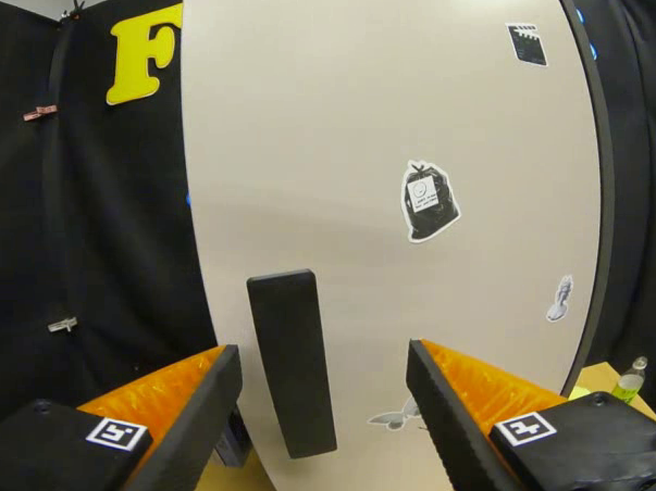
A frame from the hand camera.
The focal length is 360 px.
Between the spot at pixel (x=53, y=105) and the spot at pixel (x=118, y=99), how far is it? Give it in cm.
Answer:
I'd say 25 centimeters.
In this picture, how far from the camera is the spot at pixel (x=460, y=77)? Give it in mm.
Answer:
230 millimeters from the camera.
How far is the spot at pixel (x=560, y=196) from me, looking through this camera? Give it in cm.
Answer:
Approximately 27 centimeters.
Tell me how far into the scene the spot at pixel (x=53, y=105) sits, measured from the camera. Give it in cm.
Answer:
Somewhere near 75 centimeters.
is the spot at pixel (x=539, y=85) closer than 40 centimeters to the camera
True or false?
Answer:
true
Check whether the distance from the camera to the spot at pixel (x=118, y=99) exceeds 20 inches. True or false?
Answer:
true
